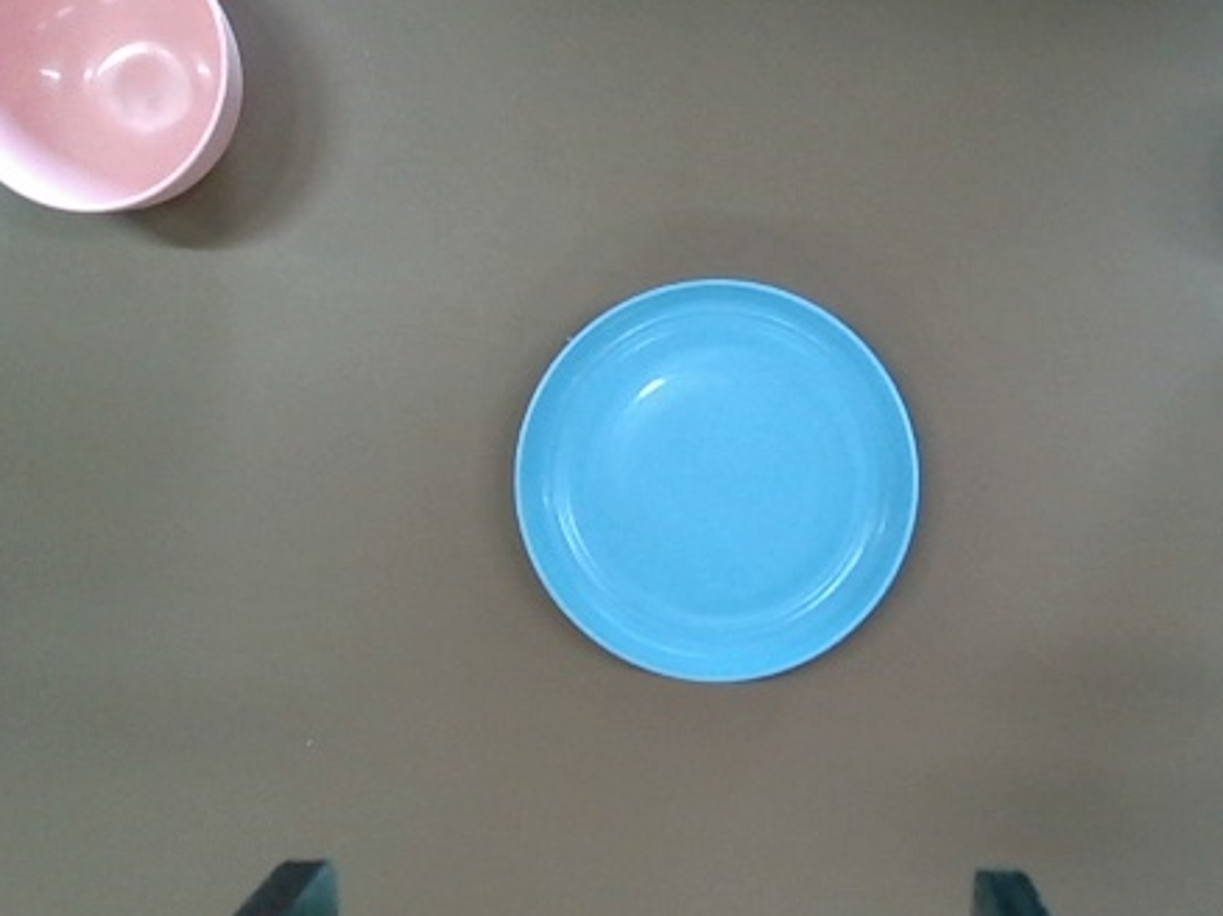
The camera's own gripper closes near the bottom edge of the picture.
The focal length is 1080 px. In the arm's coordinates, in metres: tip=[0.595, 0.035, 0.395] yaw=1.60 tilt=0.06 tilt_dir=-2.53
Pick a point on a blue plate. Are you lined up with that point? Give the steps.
Blue plate: at (716, 478)
Spot straight below the gripper: (734, 568)
Error right in the image ≈ -0.009 m
Error up in the image ≈ 0.046 m
Image right, in the arm's axes = (cos(yaw), sin(yaw)) = (cos(1.60), sin(1.60)) = (-0.029, 1.000)
Image up, in the arm's axes = (-sin(yaw), cos(yaw)) = (-1.000, -0.029)
Move = error right * image right + error up * image up = -0.009 * (-0.029, 1.000) + 0.046 * (-1.000, -0.029) = (-0.046, -0.010) m
Target = tip + move = (0.595, 0.035) + (-0.046, -0.010) = (0.549, 0.025) m
Length of the move = sqrt((-0.046)^2 + (-0.010)^2) = 0.047 m
Lined up (within 0.02 m)? 0.047 >= 0.02, so no
